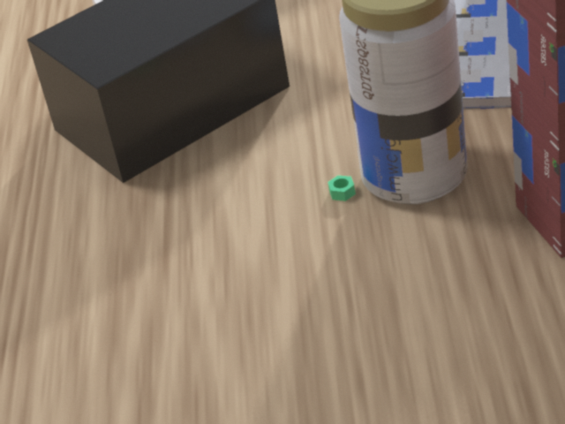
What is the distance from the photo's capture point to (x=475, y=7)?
106.0 centimetres

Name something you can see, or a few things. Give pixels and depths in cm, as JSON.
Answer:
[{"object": "nut", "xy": [342, 188], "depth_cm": 91.9}]

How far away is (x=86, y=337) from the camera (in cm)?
85.8

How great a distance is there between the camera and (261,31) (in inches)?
38.95

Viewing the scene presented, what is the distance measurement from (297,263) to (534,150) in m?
0.164

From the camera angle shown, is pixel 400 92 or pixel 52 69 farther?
pixel 52 69

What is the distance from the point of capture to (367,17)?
32.35 inches

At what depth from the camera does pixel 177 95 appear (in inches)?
38.06

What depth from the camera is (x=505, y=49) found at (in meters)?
1.012

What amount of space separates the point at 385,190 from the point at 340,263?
0.061 meters

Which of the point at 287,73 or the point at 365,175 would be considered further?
the point at 287,73

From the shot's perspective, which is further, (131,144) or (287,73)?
(287,73)

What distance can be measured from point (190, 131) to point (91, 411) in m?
0.252

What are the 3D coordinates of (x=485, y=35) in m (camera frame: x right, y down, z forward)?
(0.149, -0.129, 1.030)

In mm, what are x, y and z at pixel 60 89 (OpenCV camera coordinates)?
(-155, -85, 977)

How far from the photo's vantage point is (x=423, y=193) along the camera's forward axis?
2.943ft

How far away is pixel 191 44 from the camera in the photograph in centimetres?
95.4

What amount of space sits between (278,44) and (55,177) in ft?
0.607
